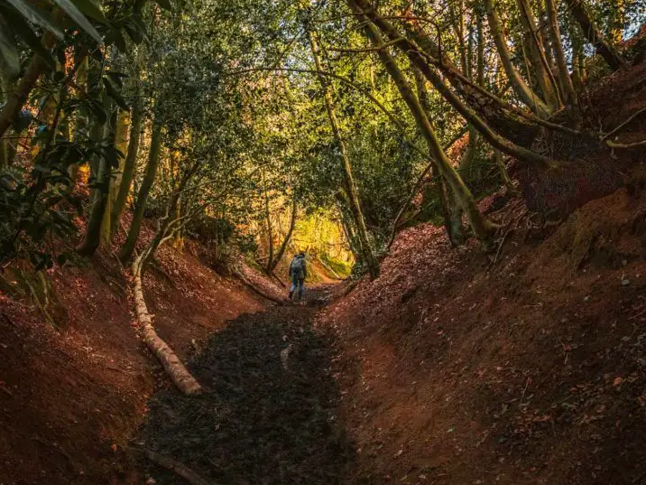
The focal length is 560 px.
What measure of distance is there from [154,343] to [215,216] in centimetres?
1481

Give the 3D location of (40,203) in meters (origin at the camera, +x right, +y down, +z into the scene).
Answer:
(-2.67, -0.36, 5.17)

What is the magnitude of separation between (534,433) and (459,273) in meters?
6.31

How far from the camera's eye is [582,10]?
9.62 metres

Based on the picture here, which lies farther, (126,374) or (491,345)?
(126,374)

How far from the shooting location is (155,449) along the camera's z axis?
287 inches

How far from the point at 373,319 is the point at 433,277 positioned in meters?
1.86

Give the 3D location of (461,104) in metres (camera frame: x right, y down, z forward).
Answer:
(1.92, -1.91, 8.01)

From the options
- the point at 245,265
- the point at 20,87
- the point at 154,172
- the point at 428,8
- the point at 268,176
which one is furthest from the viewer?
the point at 245,265

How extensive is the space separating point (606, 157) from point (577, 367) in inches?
148

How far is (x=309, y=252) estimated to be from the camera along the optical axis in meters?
50.3

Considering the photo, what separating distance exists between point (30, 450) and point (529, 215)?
855 centimetres

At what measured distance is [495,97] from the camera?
8.18 metres

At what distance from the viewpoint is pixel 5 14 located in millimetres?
1366

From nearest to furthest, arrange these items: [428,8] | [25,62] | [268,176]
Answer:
[25,62], [428,8], [268,176]

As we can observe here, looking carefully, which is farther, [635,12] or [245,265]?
[245,265]

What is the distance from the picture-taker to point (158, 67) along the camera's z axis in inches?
514

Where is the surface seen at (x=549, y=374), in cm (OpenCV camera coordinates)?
(246, 145, 616)

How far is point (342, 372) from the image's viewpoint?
36.9 ft

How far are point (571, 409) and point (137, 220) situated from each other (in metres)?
13.4

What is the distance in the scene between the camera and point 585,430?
501cm

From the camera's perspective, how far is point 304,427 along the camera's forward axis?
8331 millimetres

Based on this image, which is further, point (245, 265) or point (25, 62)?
point (245, 265)
